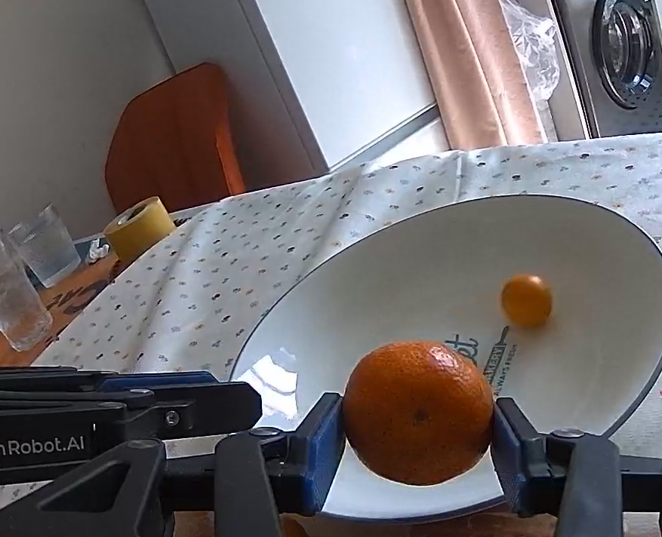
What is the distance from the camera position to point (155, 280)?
543 millimetres

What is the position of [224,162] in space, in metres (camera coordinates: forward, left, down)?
(1.125, 0.220, -0.214)

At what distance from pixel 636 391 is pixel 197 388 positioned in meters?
0.146

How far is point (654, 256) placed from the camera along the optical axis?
0.207 metres

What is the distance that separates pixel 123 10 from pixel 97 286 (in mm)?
1004

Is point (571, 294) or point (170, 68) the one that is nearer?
point (571, 294)

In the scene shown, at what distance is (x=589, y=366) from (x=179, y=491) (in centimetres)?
18.4

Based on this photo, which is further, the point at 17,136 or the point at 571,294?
the point at 17,136

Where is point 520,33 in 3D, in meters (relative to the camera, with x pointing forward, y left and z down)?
(1.269, -0.459, -0.596)

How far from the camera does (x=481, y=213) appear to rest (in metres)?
0.308

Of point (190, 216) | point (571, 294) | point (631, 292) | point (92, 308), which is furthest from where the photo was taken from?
point (190, 216)

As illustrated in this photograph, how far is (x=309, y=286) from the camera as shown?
1.049ft

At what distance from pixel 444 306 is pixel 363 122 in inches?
35.37

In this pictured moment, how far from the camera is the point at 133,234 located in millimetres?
616

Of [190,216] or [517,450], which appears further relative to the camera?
[190,216]

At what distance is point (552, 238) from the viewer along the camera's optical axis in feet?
0.890

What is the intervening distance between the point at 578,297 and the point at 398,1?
1.063 m

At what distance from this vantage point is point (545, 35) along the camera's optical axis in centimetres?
131.9

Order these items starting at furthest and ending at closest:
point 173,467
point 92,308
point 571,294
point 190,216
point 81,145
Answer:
point 81,145 → point 190,216 → point 92,308 → point 571,294 → point 173,467

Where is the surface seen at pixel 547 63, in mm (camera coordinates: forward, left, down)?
(1345, -559, -550)

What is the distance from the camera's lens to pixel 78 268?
748mm

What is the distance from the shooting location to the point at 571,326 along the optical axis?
239 millimetres

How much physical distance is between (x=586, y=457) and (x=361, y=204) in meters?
0.384
